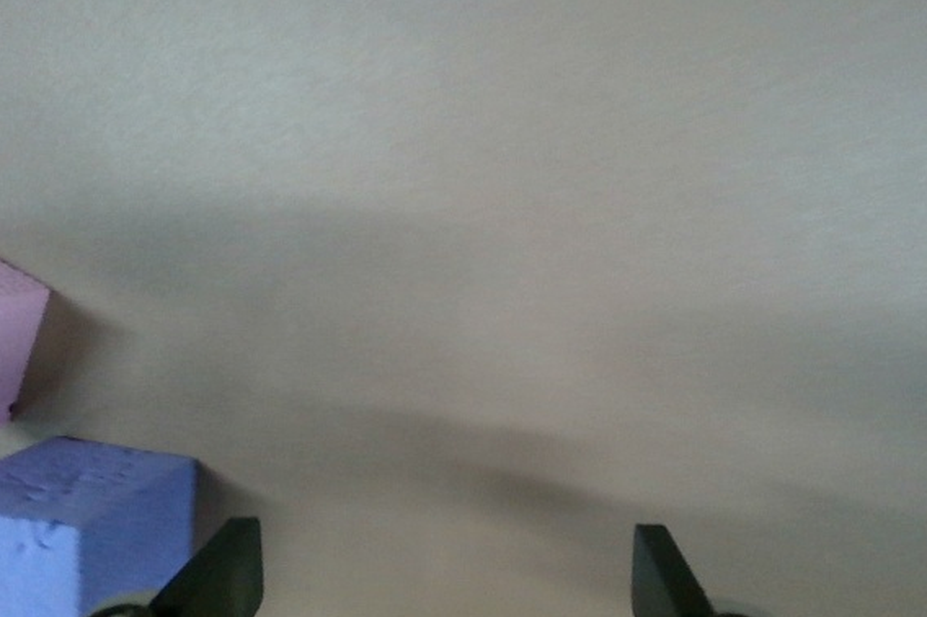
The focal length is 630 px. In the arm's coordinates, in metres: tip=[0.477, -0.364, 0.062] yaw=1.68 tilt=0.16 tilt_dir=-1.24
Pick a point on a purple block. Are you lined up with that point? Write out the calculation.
Purple block: at (2, 301)
Spot straight below the gripper: (488, 464)
Gap right in the image ≈ -0.174 m
Gap up in the image ≈ 0.062 m
Image right, in the arm's axes = (cos(yaw), sin(yaw)) = (cos(1.68), sin(1.68)) = (-0.109, 0.994)
Image up, in the arm's axes = (-sin(yaw), cos(yaw)) = (-0.994, -0.109)
Move = gap right × image right + gap up × image up = -0.174 × (-0.109, 0.994) + 0.062 × (-0.994, -0.109) = (-0.043, -0.180) m
Goal = tip + move = (0.477, -0.364) + (-0.043, -0.180) = (0.434, -0.544) m
Distance to move = √((-0.043)² + (-0.180)²) = 0.185 m
Lined up (within 0.02 m)? 0.185 ≥ 0.02, so no
